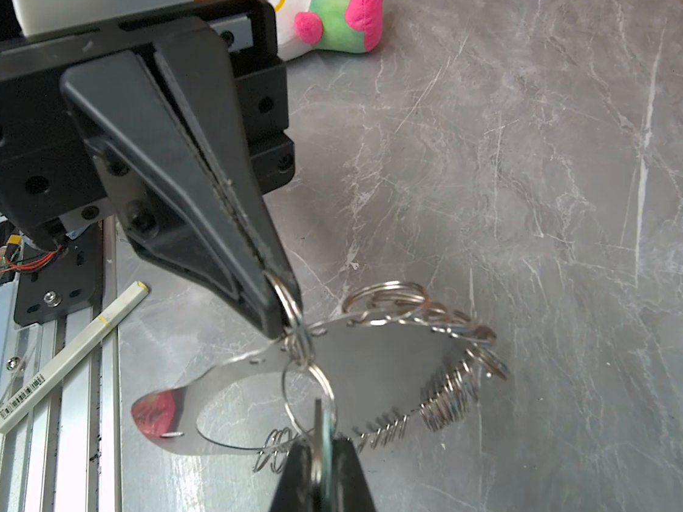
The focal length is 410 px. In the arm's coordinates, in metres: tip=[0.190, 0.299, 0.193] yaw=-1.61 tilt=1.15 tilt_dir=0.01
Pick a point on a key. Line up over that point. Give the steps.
Key: at (323, 437)
Spot straight below the gripper: (325, 462)
Gap right in the picture ≈ 0.001 m
Gap up in the picture ≈ 0.001 m
Picture right, in the arm's axes = (cos(yaw), sin(yaw)) = (cos(-1.61), sin(-1.61)) = (-0.039, -0.999)
Picture up, in the arm's axes = (-sin(yaw), cos(yaw)) = (0.999, -0.039)
Move = gap right × picture right + gap up × picture up = 0.001 × (-0.039, -0.999) + 0.001 × (0.999, -0.039) = (0.001, -0.001) m
New position = tip + move = (0.190, 0.299) + (0.001, -0.001) = (0.191, 0.298) m
Distance to move = √(0.001² + (-0.001)²) = 0.001 m
Lined up before moving (within 0.02 m)? 0.001 < 0.02, so yes
